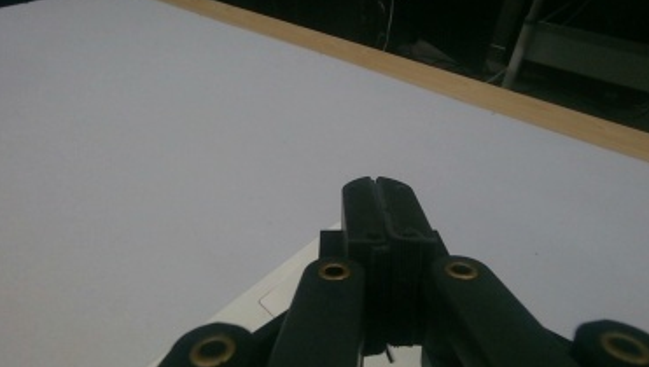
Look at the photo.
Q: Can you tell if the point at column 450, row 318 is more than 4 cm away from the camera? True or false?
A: True.
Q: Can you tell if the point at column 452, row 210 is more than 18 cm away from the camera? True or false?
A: True.
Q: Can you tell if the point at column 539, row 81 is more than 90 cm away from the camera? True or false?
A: True.
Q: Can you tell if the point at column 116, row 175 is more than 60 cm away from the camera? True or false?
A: False.
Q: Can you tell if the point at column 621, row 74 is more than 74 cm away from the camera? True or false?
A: True.
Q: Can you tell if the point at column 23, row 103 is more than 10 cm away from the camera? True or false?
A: True.
